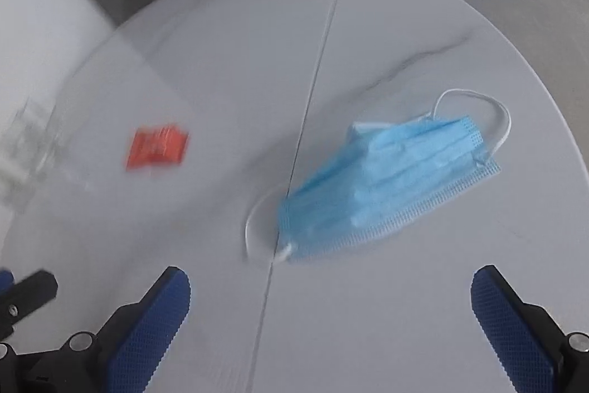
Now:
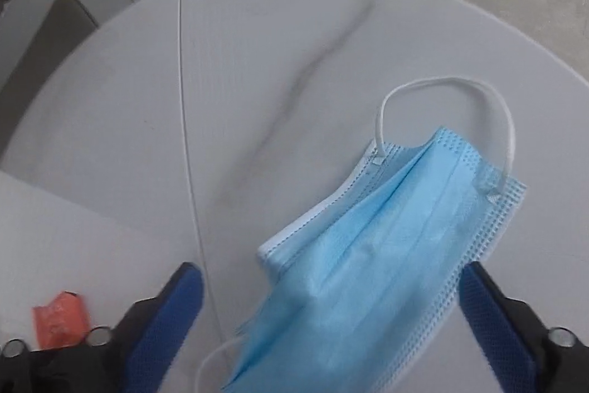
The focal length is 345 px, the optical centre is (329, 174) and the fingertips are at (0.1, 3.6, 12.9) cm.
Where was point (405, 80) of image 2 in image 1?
[464, 87]
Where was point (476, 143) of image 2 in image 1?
[484, 135]
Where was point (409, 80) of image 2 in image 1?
[466, 88]
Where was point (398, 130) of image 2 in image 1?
[445, 110]
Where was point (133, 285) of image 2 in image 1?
[238, 138]
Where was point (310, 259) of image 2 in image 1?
[374, 136]
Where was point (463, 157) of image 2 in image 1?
[472, 135]
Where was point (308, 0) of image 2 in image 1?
[433, 16]
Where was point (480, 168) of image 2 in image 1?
[479, 146]
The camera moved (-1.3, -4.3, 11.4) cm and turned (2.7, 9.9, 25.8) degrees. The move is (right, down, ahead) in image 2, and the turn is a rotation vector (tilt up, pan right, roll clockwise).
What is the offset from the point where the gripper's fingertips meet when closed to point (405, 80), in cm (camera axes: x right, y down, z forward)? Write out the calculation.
Match in image 1: (464, 87)
Lens distortion: too large to triangulate
Depth by eye ≈ 17.5 cm
Right of the camera ≈ 4.0 cm
Down from the camera ≈ -5.0 cm
From the fingertips = (right, down, depth) - fingertips = (4.0, -5.0, 17.5) - (0.1, 3.6, 12.9) = (3.9, -8.6, 4.6) cm
Would the fingertips close on that exact spot? no
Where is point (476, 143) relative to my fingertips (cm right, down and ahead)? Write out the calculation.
Match in image 1: (484, 135)
Lens distortion: large, but it mostly cancels out here
With the camera's turn undone = (484, 135) rotated by (-2.7, -9.9, -25.8) degrees = (392, 106)
Shift in x = 392 - 476 = -84 px
Pixels from centre = 392 - 329 = 63 px
Depth = (focal length * move right - pixels from centre * move ahead) / shift = (345 * (-1.3) - 63 * 11.4) / (-84) = (-448.5 - 718.2) / (-84) = -1166.7 / (-84) = 13.9 cm
Right of the camera ≈ 6.4 cm
Down from the camera ≈ -1.3 cm
From the fingertips = (right, down, depth) - fingertips = (6.4, -1.3, 13.9) - (0.1, 3.6, 12.9) = (6.3, -4.9, 1.0) cm
Would the fingertips close on that exact spot? no
